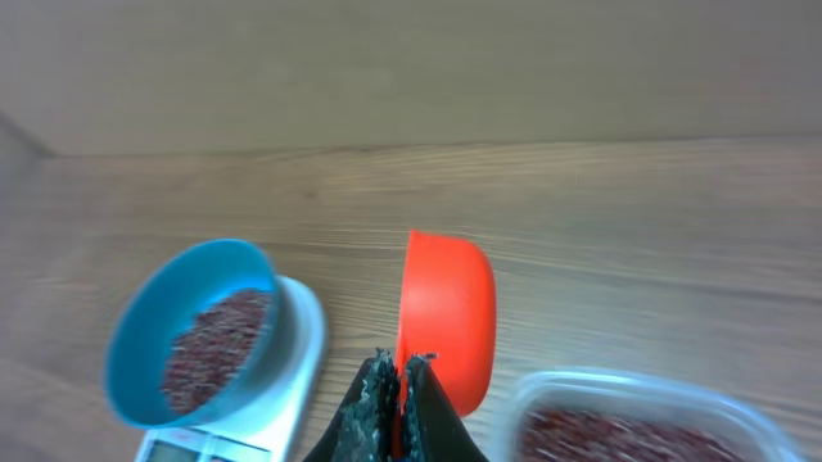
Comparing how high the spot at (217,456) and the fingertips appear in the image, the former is lower.
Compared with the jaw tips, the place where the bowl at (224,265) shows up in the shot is higher.
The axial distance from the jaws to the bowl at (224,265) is 29.1 centimetres.
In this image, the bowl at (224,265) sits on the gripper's left.
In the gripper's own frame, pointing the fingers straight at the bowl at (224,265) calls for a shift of 18.6 centimetres to the left and 13.5 centimetres down.
